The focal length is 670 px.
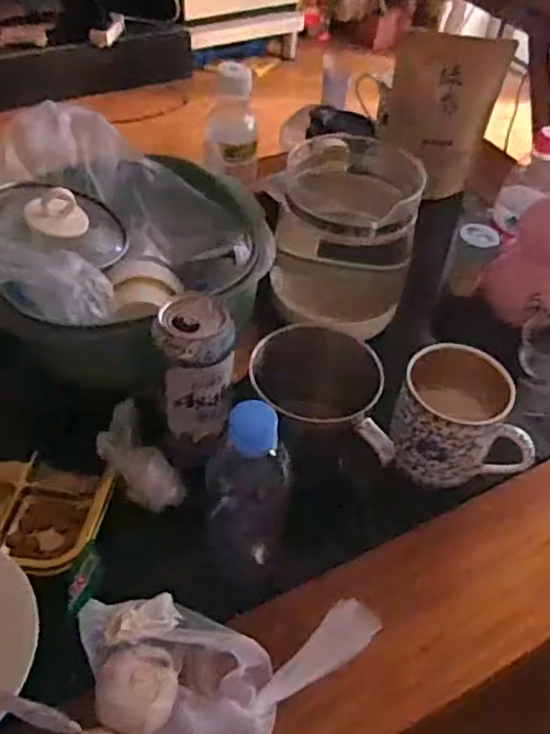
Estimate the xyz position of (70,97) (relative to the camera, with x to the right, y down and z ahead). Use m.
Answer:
(-0.580, -0.764, 1.898)

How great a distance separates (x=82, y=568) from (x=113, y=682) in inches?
3.51

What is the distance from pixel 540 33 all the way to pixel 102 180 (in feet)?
2.847

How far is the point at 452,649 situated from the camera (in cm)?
51.8

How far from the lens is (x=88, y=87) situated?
6.262 ft

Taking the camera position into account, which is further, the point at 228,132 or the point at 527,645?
the point at 228,132

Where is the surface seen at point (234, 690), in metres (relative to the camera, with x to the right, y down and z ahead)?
(-0.028, 0.222, 0.459)

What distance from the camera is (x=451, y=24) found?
82.63 inches

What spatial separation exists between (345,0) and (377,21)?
13.0 centimetres

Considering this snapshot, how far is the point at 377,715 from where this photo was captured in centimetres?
48.8

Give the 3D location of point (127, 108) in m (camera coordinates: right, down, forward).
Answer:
(-0.419, -0.735, 1.906)

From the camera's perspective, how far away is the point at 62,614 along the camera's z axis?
0.505m

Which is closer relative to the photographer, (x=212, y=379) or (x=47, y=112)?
(x=212, y=379)

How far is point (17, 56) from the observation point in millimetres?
1806

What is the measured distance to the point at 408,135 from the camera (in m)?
0.898

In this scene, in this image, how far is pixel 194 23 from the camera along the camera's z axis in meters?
1.955

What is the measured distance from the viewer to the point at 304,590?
54.4cm

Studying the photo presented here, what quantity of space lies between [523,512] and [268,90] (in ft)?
5.695

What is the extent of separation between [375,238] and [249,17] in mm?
1715

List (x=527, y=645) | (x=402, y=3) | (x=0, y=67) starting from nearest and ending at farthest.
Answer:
(x=527, y=645)
(x=0, y=67)
(x=402, y=3)

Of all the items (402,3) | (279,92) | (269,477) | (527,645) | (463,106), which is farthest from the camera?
(402,3)

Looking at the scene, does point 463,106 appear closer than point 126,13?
Yes

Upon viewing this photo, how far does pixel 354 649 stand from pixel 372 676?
30 millimetres
